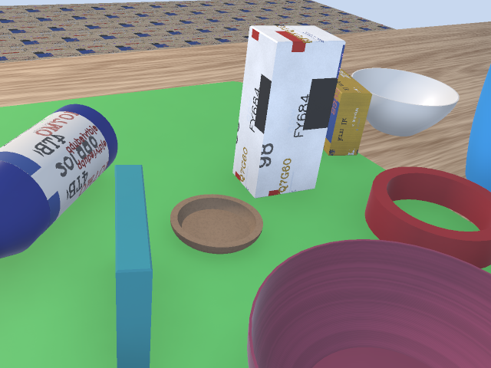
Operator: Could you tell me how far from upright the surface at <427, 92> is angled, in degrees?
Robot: About 26 degrees
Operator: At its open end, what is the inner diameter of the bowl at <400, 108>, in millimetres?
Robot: About 103mm
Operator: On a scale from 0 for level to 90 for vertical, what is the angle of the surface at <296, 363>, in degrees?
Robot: About 39 degrees
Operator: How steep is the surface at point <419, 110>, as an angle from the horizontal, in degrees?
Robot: About 76 degrees
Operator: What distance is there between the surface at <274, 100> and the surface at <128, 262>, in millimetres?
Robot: About 176mm
